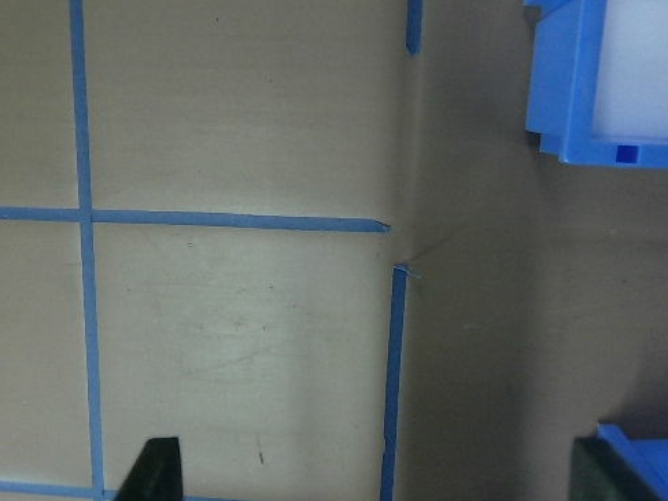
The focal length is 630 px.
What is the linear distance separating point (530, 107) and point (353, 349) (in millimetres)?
213

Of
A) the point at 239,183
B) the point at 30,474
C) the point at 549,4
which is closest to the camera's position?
the point at 549,4

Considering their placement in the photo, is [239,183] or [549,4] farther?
[239,183]

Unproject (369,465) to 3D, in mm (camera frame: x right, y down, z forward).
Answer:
(28, 171, 505)

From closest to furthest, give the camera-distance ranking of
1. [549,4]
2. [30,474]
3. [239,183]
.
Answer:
1. [549,4]
2. [239,183]
3. [30,474]

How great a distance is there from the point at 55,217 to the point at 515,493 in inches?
16.27

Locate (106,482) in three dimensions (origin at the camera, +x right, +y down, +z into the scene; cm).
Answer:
(-19.0, 19.3, 52.3)

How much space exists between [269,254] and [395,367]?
0.13 metres

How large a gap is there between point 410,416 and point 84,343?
0.26 m

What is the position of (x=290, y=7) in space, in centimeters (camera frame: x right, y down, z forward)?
(-3.0, -16.4, 42.6)

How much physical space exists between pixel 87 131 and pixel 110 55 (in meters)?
0.06

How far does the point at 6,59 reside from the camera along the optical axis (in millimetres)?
445

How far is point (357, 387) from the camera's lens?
1.607 ft

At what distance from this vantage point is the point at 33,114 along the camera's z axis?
1.486 ft

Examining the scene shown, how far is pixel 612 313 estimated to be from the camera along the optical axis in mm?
464

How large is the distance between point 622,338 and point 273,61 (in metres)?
0.32

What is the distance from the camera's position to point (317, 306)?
1.562 ft

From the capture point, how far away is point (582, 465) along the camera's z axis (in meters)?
0.14

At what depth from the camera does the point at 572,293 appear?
462mm

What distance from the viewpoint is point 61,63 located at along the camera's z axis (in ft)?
1.45

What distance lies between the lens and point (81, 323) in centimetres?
49.0

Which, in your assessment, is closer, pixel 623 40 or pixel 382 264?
pixel 623 40

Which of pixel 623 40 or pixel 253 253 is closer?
pixel 623 40
